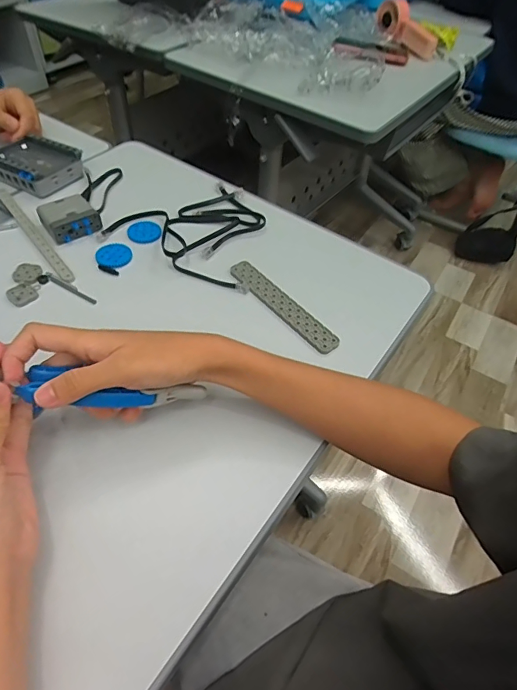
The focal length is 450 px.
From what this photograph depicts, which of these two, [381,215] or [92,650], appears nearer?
[92,650]

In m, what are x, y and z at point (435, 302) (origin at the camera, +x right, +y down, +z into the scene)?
(0.538, -0.128, 1.364)

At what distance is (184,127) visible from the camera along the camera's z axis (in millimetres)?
1457

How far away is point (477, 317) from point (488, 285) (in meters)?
0.176

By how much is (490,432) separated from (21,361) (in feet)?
1.144

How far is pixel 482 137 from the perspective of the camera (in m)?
1.421

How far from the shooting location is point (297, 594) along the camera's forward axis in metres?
0.427

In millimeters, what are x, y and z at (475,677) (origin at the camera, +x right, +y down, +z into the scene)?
(146, 223, 303)

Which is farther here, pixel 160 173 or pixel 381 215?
pixel 381 215

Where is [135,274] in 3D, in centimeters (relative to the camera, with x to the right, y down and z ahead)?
(-13.4, -7.7, 49.4)

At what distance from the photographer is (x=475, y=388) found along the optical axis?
46.44 inches

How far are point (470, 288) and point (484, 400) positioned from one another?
1.455 feet

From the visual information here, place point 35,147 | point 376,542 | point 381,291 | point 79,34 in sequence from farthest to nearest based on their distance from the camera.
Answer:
point 79,34
point 376,542
point 35,147
point 381,291

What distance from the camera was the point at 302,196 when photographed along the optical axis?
126.8 centimetres

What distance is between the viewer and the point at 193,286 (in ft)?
1.609

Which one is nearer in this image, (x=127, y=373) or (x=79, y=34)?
(x=127, y=373)

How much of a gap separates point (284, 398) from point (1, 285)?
32.5 centimetres

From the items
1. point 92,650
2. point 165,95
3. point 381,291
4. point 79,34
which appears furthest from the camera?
point 165,95

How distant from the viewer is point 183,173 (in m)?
0.623

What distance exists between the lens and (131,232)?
53.2 cm

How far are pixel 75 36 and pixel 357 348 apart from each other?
98.2 centimetres

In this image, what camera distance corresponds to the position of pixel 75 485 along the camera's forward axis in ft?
1.128

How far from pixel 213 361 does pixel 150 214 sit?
28.9 centimetres
